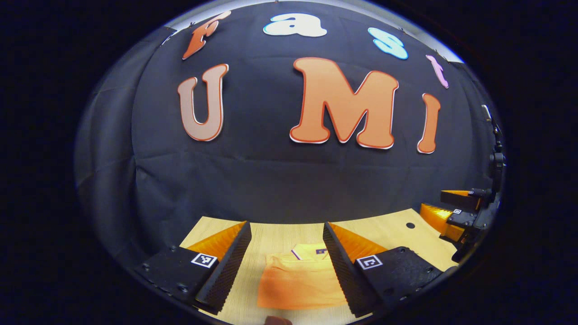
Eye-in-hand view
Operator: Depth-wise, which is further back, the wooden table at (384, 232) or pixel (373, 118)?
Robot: wooden table at (384, 232)
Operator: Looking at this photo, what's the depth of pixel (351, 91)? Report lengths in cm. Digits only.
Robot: 35.5
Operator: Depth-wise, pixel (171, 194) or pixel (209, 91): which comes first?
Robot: pixel (209, 91)
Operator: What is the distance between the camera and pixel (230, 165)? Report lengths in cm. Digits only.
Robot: 47.5
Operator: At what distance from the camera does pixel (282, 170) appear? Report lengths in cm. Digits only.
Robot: 48.0
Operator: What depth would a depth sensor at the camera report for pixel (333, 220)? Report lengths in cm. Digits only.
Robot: 57.4
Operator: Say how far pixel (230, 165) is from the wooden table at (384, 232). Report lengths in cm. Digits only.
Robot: 69.4
